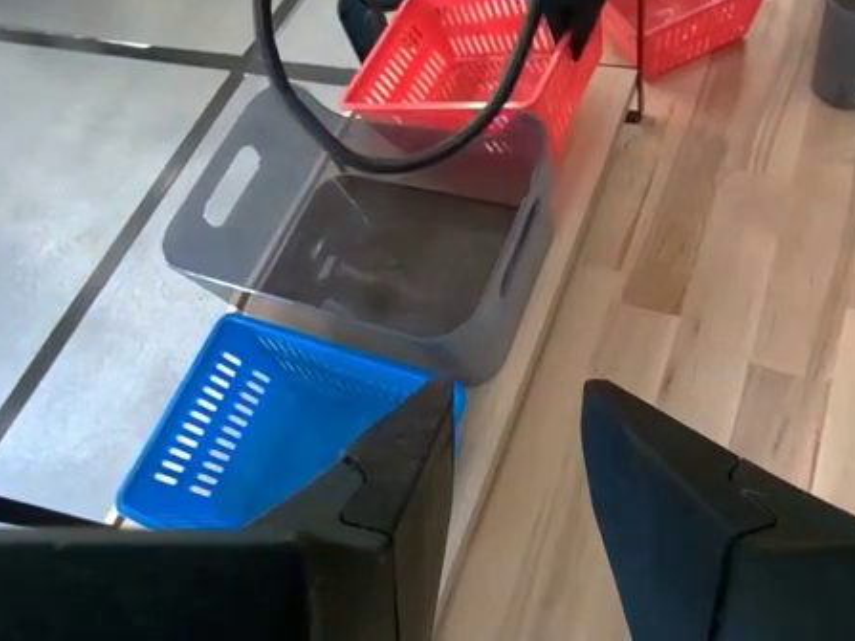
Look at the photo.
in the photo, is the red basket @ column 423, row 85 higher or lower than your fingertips Higher.
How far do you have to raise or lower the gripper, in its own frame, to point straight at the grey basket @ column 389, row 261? 6.0 centimetres down.
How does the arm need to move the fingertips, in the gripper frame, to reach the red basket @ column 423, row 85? 4.9 centimetres left, 5.0 centimetres up and 39.2 centimetres forward.
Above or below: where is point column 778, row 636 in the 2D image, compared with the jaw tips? Below.
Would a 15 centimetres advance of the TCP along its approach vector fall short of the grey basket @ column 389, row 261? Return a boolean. True
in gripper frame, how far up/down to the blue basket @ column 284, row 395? 12.6 centimetres down.
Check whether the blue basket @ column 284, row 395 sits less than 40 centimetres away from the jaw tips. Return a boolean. True
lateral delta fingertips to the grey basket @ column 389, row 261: 6.7 centimetres left.
